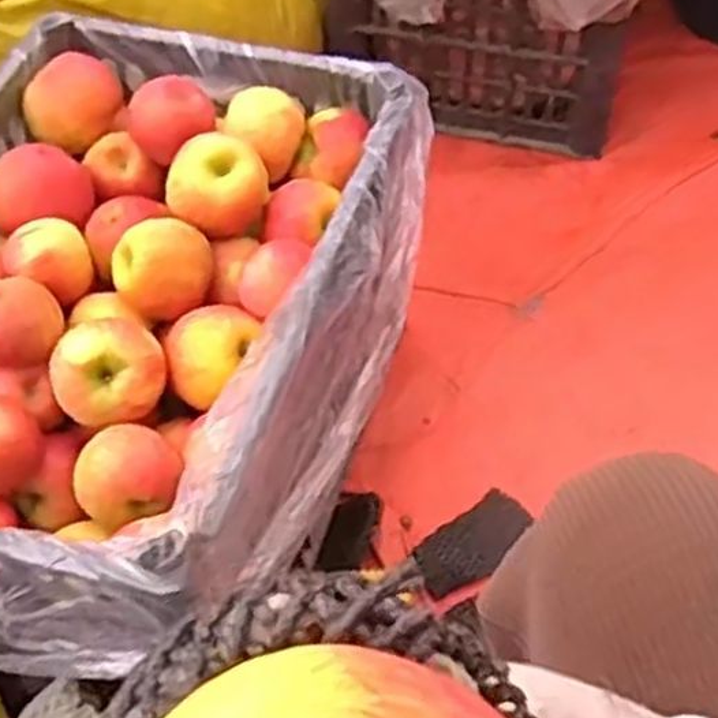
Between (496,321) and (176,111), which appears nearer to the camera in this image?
(176,111)

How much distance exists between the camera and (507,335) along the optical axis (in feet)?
3.494

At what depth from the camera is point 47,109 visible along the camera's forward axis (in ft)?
2.756

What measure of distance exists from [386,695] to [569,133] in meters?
1.133

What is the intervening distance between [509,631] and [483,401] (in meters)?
0.560

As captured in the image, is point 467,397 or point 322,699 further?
point 467,397

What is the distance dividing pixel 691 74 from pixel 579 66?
0.795 ft

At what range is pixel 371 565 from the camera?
0.894m

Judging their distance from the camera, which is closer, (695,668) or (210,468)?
(695,668)

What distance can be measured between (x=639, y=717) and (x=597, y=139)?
1.026 m

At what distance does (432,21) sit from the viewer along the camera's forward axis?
108.4 cm

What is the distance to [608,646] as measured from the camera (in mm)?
388

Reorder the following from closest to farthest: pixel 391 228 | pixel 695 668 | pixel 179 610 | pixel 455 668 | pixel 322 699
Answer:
pixel 322 699
pixel 455 668
pixel 695 668
pixel 179 610
pixel 391 228

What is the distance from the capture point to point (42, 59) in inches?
34.41

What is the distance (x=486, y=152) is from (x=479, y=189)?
7.2 centimetres

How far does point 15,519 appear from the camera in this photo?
0.730 meters

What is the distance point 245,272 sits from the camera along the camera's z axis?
2.465 feet

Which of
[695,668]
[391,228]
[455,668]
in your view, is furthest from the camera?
[391,228]

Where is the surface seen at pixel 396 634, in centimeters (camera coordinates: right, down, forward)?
(0.7, 5.3, 19.5)

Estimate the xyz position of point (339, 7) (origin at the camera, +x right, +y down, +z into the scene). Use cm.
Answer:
(-2.3, -41.1, 118.7)

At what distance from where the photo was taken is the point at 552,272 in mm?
1108

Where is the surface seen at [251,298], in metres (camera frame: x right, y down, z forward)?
(-0.079, -0.045, 0.751)

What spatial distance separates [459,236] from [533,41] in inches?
9.25
